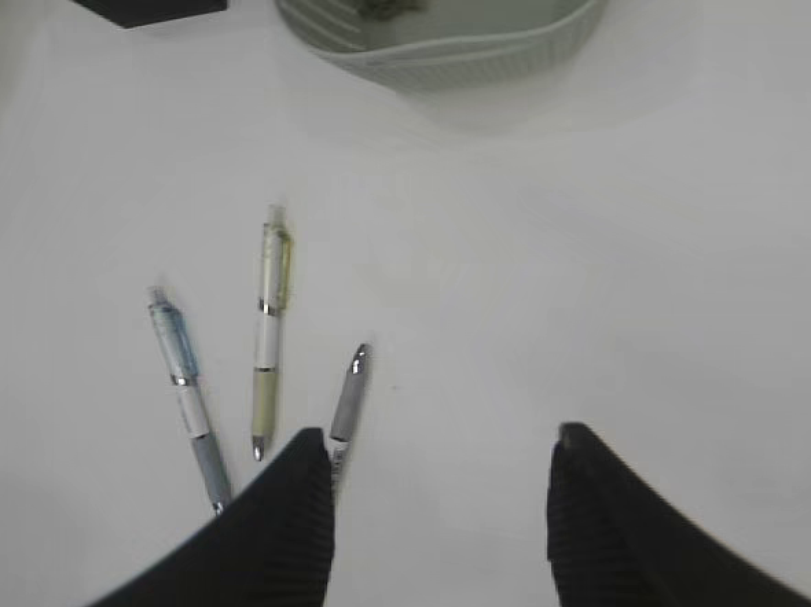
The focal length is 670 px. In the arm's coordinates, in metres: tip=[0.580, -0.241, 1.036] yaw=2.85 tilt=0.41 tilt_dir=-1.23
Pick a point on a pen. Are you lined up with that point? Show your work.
Pen: pixel (276, 239)
Where the gripper would land: (541, 306)
Gap right in the image ~ -0.151 m
Gap up in the image ~ 0.036 m
Image right, in the arm's axes = (cos(yaw), sin(yaw)) = (cos(2.85), sin(2.85)) = (-0.958, 0.287)
Image up, in the arm's axes = (-sin(yaw), cos(yaw)) = (-0.287, -0.958)
Move = gap right * image right + gap up * image up = -0.151 * (-0.958, 0.287) + 0.036 * (-0.287, -0.958) = (0.134, -0.078) m
Target = tip + move = (0.580, -0.241) + (0.134, -0.078) = (0.714, -0.319) m
Length of the move = sqrt(0.134**2 + (-0.078)**2) = 0.155 m
Lined up (within 0.02 m)? 0.155 >= 0.02, so no
